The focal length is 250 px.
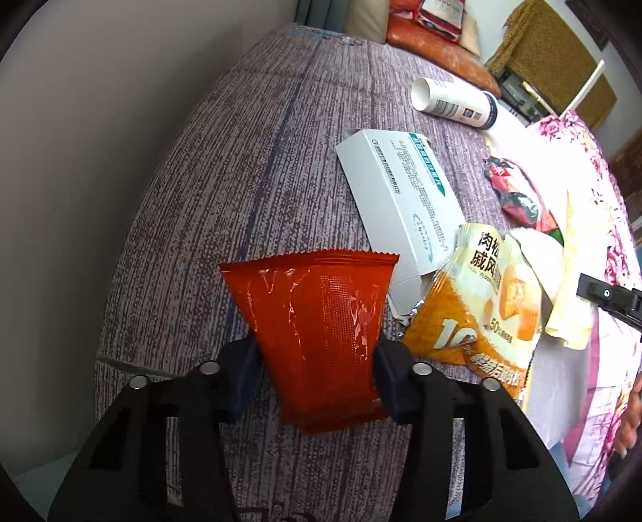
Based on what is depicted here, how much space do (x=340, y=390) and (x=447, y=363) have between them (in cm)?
8.9

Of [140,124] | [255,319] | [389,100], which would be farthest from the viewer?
[389,100]

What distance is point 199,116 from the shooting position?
0.17 m

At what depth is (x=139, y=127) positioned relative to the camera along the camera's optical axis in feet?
0.49

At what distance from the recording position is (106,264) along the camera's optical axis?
11.6 cm

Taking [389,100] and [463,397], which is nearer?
[463,397]

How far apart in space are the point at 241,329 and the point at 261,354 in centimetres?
3.2

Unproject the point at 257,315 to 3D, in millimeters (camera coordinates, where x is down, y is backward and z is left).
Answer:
(22, -94, 23)

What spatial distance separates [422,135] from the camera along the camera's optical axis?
0.17 m

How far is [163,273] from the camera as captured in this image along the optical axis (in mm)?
124

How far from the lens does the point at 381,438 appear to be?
114mm

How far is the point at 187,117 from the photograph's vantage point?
166 mm

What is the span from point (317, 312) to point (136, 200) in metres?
0.14

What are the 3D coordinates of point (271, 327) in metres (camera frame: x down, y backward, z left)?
(0.026, -0.093, 0.017)

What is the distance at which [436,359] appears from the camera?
13.2cm

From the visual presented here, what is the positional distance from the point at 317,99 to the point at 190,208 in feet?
0.51

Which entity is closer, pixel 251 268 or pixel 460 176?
pixel 251 268
